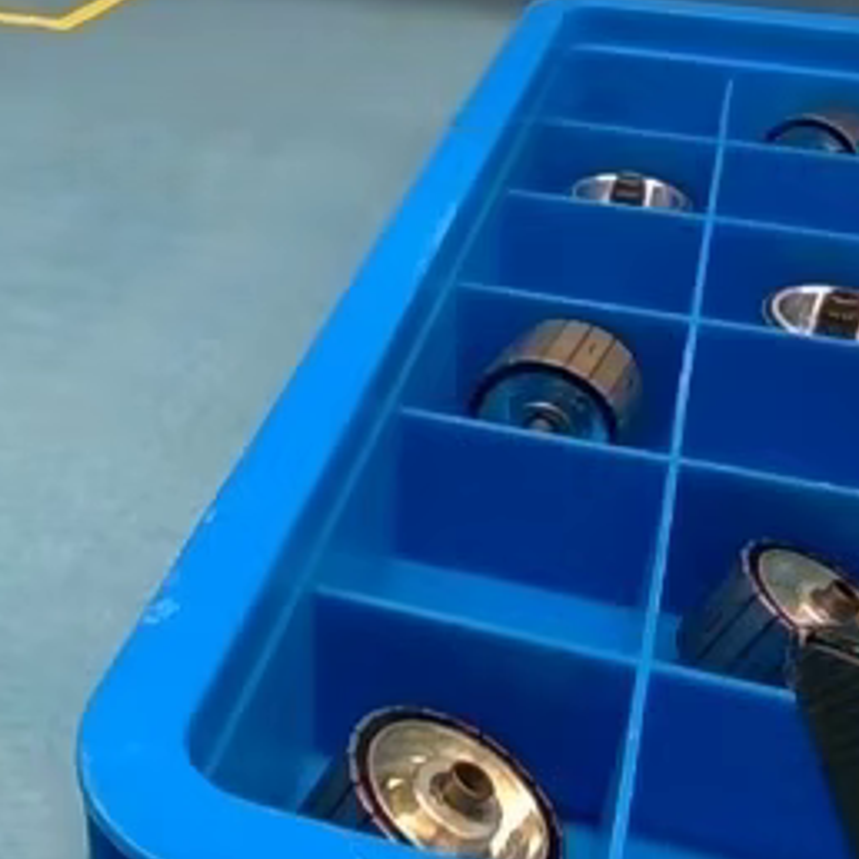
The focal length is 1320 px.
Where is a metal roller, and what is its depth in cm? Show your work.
Position in the image: (564, 381)
Opposite edges: (495, 362), (638, 394)
Apparent size = sqrt((638 - 495)^2 + (394 - 362)^2) = 147 px
Physical size ≈ 2.9 cm
Depth = focal length * physical size / apparent size = 1320 * 2.9 / 147 = 26.0 cm
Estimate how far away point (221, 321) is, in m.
0.362
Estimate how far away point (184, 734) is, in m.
0.154
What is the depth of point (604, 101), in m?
0.413
